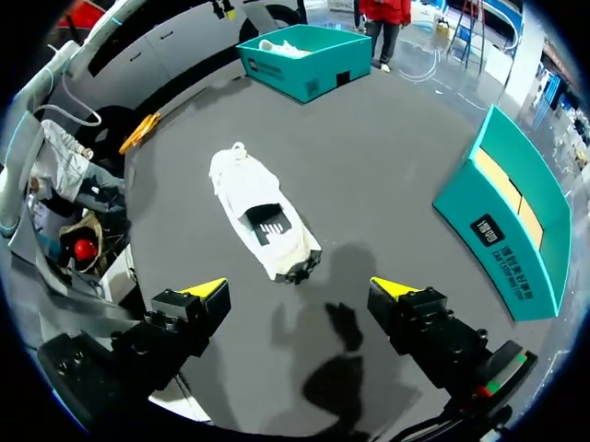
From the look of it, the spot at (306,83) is 16.3 inches from the camera.
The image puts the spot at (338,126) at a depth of 16.4 inches.
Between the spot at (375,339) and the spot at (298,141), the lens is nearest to the spot at (375,339).
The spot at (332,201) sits 13.6 inches from the camera.
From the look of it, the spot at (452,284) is 9.6 inches from the camera.
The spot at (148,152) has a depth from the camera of 20.9 inches.
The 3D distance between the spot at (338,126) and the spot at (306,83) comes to 5.7 inches.
